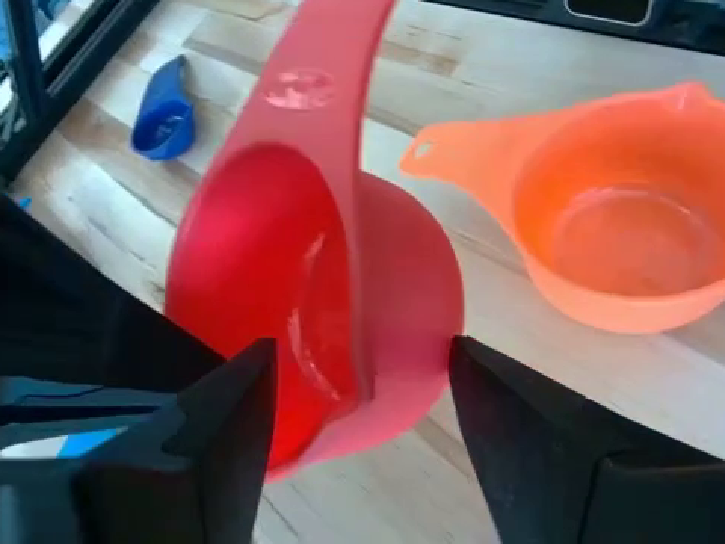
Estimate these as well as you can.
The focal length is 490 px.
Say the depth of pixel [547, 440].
71 millimeters.
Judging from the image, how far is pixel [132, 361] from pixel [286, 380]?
43 millimeters.
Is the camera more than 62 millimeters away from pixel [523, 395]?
Yes.
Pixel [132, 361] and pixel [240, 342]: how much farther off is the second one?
24 millimeters.
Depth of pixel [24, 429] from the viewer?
117 millimeters.
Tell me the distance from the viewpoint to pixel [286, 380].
140 millimeters.
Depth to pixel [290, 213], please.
134 millimeters.
